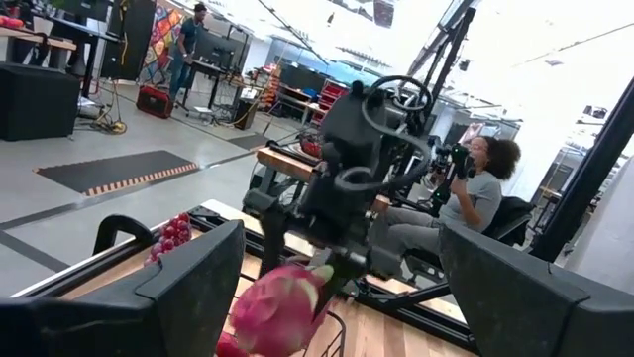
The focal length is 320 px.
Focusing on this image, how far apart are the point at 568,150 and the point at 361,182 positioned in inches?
197.09

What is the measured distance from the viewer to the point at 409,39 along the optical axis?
473.2 centimetres

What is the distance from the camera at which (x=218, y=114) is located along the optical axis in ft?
17.38

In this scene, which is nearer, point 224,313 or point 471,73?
point 224,313

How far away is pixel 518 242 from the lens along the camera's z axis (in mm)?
2057

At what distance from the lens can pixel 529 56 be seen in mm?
4304

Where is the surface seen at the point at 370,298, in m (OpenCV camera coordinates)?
(0.114, 0.259, 0.702)

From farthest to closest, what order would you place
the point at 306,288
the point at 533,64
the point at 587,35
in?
the point at 533,64 → the point at 587,35 → the point at 306,288

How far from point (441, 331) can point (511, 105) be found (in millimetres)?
4799

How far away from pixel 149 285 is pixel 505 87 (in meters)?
5.43

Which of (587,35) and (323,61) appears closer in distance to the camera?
(587,35)

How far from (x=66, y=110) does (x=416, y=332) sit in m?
3.35

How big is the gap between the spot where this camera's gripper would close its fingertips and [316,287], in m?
0.23

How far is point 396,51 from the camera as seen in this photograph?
15.738 feet

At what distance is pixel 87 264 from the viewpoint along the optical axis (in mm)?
505

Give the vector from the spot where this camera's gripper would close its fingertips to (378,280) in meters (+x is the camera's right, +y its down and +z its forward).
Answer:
(0.139, 0.227, 0.685)

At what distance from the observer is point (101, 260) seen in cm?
52.7

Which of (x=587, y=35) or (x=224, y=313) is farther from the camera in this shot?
(x=587, y=35)

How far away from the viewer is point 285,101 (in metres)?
5.20

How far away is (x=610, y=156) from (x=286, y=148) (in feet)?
5.19

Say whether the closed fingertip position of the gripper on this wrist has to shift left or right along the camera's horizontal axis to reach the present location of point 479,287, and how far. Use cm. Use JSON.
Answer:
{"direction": "right", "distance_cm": 3.2}

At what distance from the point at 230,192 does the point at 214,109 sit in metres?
2.75

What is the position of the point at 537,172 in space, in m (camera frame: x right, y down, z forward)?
(3.000, -0.121, 4.358)

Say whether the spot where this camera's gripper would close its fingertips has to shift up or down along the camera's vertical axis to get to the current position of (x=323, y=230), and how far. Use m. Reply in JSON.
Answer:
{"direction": "down", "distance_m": 0.035}

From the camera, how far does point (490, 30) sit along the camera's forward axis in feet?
14.01

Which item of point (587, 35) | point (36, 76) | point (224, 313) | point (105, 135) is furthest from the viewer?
point (587, 35)

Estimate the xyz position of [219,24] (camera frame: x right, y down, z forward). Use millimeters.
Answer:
(-1544, -2429, 4942)
